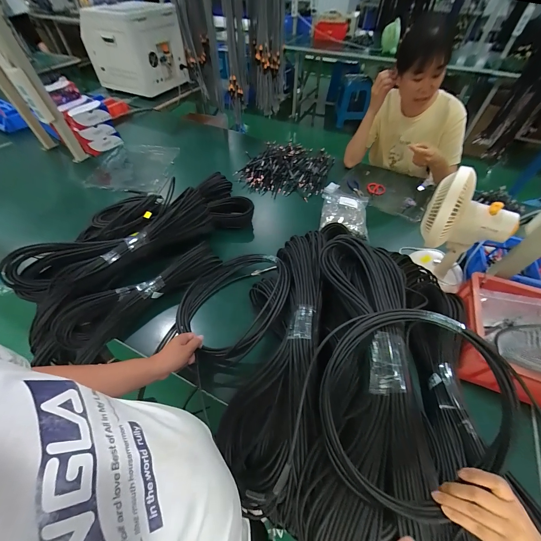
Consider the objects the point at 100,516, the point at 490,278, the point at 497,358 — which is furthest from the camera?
the point at 490,278

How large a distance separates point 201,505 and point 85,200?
1478 mm

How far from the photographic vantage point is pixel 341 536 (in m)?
0.36

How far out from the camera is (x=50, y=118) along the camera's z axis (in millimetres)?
1043

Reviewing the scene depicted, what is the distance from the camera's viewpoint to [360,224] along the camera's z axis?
89.9 cm

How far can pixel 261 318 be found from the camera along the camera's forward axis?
63.4 cm

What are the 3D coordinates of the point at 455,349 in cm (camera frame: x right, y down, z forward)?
(44.8, 19.1, 61.5)

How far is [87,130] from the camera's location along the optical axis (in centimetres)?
120.4

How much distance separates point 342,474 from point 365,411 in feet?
0.30

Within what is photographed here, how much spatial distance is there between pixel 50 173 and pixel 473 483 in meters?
1.87

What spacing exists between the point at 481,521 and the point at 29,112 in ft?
6.02

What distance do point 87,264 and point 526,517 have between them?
3.084 feet

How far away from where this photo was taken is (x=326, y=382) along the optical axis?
0.42 meters

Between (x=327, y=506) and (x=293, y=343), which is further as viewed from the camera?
(x=293, y=343)

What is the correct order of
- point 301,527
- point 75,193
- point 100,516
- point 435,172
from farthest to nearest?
point 75,193 → point 435,172 → point 301,527 → point 100,516

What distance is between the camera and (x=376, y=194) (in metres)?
1.07

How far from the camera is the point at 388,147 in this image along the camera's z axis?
1.12 metres

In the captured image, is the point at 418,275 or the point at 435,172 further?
the point at 435,172

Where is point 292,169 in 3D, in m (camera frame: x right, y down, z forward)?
(0.102, -0.471, 1.181)

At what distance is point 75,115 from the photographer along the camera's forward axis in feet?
3.75

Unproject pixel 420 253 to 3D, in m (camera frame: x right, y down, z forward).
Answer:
(0.513, -0.056, 0.865)

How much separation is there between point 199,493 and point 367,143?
1265 mm

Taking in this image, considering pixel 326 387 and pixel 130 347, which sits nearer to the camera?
pixel 326 387
